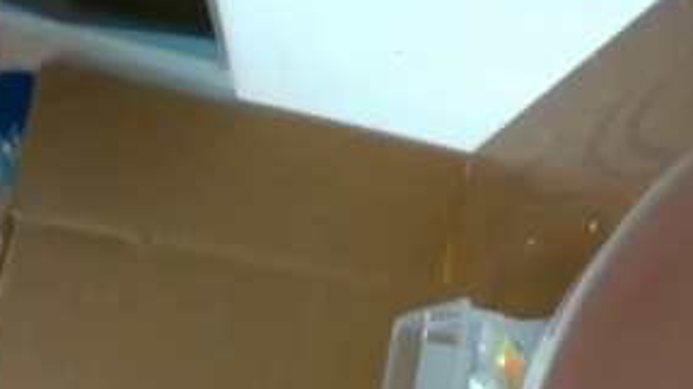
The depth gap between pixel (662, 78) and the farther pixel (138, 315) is 59 cm.
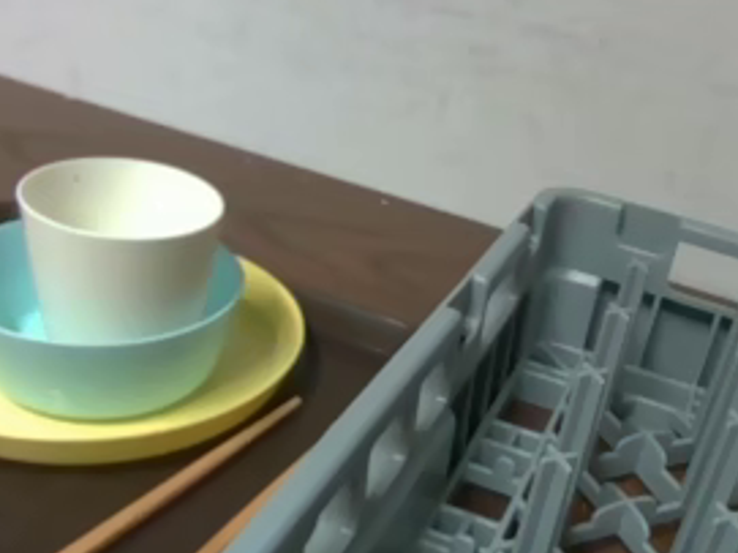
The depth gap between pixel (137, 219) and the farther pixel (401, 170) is 26 cm.
